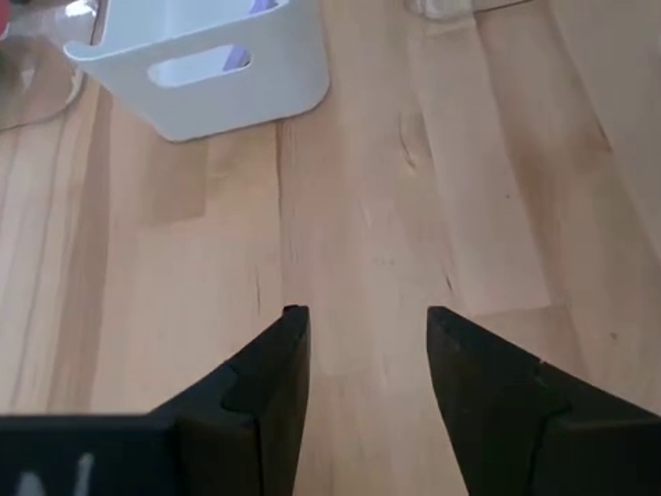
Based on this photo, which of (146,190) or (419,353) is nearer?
(419,353)

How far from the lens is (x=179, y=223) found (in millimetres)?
275

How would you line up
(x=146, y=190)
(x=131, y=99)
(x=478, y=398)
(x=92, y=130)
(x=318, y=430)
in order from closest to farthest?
(x=478, y=398), (x=318, y=430), (x=131, y=99), (x=146, y=190), (x=92, y=130)

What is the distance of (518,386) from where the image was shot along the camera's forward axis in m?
0.066

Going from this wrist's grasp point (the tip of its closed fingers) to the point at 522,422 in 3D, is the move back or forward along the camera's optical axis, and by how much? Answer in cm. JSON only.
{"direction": "back", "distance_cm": 4.5}

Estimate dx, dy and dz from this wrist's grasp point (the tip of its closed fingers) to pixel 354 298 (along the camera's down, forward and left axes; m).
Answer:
(0.006, 0.123, -0.002)

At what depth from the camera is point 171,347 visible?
9.58 inches

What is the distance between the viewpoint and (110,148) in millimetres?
314

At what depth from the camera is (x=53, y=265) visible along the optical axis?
28.3 cm

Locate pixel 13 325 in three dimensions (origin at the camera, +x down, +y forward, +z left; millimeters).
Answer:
(48, 271, 195)

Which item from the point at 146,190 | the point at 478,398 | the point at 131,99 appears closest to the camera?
the point at 478,398

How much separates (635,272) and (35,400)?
1.056ft

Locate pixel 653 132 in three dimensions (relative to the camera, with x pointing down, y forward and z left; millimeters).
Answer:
(-61, 235, -172)

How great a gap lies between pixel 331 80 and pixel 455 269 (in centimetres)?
15.3

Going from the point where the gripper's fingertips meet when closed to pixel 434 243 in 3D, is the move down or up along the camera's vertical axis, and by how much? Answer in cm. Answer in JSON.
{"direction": "up", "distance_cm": 2.3}

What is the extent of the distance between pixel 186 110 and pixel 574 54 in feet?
0.774

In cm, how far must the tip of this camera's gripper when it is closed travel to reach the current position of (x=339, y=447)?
12.0

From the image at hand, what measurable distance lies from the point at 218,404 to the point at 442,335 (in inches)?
1.98

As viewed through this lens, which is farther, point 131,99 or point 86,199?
point 86,199

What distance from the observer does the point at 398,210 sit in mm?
248

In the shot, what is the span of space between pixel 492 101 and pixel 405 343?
15.3cm

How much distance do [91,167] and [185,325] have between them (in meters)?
0.146

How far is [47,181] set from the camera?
0.314 m

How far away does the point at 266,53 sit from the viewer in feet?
0.778

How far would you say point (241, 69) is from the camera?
245 millimetres

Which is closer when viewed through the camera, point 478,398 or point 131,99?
point 478,398

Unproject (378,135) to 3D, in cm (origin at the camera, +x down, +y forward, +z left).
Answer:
(-6.8, 27.0, -2.9)
